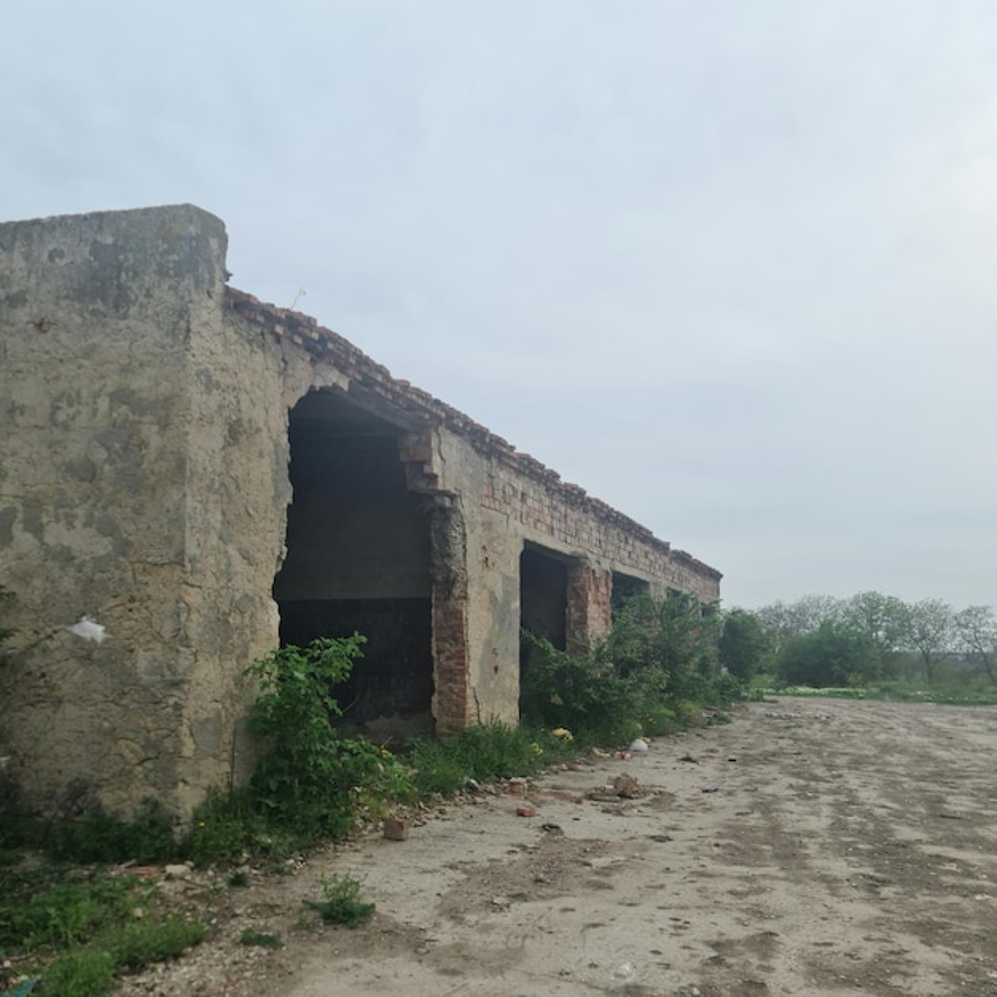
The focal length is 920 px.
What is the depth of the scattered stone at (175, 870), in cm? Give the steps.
Edges: (163, 872), (191, 871)
True span: about 14.5 cm
Span in pixels = sqrt((191 - 163)^2 + (872 - 871)^2) = 28 px
Depth = focal length * true span / span in pixels = 920 * 14.5 / 28 = 476.4 cm
